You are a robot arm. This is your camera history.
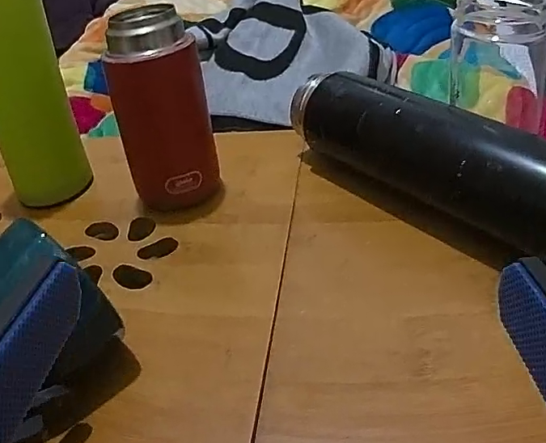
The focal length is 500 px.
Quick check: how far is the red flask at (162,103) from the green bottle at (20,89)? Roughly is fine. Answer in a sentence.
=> Between the red flask at (162,103) and the green bottle at (20,89), the distance is 0.11 meters.
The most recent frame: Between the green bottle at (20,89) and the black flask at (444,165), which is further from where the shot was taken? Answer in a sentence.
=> From the camera's viewpoint, the farther of the black flask at (444,165) and the green bottle at (20,89) is the green bottle.
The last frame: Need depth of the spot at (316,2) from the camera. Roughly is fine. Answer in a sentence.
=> The z-distance from the camera to the spot at (316,2) is 0.93 meters.
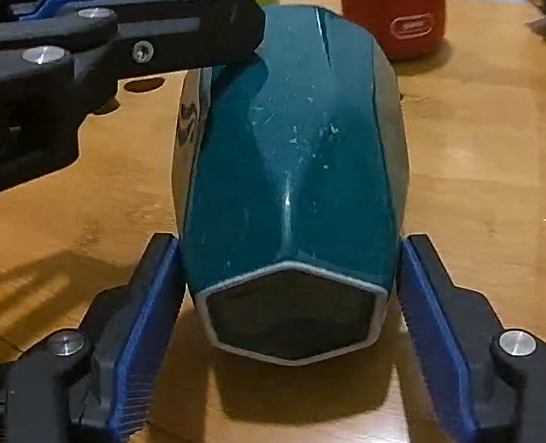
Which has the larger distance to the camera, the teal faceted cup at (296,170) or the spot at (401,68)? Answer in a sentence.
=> Looking at the teal faceted cup at (296,170) and the spot at (401,68), the one further back is the spot at (401,68).
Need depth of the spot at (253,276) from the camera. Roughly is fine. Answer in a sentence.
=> The estimated depth of the spot at (253,276) from the camera is 0.10 meters.
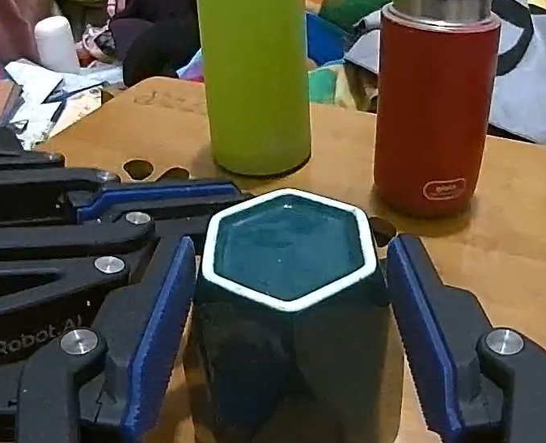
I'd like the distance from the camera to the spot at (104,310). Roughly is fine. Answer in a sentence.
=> Relative to the camera, the spot at (104,310) sits at a depth of 0.09 meters.
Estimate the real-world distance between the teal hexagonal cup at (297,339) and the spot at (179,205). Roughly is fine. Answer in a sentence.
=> The distance of the teal hexagonal cup at (297,339) from the spot at (179,205) is about 0.06 meters.
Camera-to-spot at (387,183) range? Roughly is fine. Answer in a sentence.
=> From where the picture was taken, the spot at (387,183) is about 0.27 meters away.
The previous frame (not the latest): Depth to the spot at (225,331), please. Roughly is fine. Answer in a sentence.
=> The distance from the camera to the spot at (225,331) is 0.11 meters.
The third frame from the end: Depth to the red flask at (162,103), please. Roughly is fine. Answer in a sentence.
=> The range from the camera to the red flask at (162,103) is 0.29 meters.
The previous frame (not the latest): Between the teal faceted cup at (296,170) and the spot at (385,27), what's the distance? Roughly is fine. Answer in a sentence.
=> The estimated distance from the spot at (385,27) to the teal faceted cup at (296,170) is 0.17 meters.
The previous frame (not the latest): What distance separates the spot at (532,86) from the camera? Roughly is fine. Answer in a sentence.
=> In camera coordinates, the spot at (532,86) has a depth of 0.22 meters.
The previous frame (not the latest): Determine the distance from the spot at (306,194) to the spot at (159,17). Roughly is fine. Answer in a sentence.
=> Going straight from the spot at (306,194) to the spot at (159,17) covers 0.05 meters.
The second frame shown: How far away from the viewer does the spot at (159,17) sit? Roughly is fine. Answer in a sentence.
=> The image puts the spot at (159,17) at a depth of 0.10 meters.
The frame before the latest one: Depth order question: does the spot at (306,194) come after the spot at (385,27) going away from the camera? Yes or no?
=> No.
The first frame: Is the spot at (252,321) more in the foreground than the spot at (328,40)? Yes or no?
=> Yes.
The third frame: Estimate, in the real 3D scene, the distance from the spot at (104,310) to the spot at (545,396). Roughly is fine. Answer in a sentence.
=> The spot at (104,310) and the spot at (545,396) are 0.08 meters apart.
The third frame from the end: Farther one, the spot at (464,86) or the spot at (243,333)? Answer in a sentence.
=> As for the spot at (464,86) and the spot at (243,333), the farther away is the spot at (464,86).
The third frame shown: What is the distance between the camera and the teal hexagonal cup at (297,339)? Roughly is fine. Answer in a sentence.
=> The camera is separated from the teal hexagonal cup at (297,339) by 0.11 meters.
